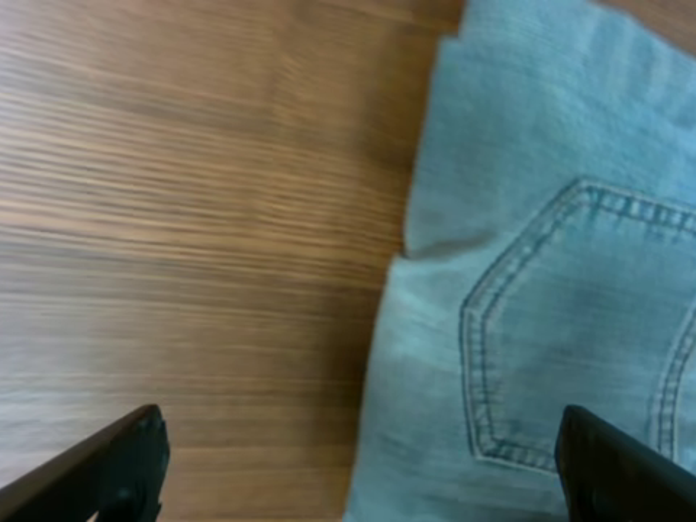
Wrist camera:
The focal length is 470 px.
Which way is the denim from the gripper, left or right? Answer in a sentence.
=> The denim lies to the gripper's right.
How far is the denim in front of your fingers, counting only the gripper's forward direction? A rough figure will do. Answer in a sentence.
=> Looking down the gripper's axis, the fingertips are behind the denim by 12 cm.
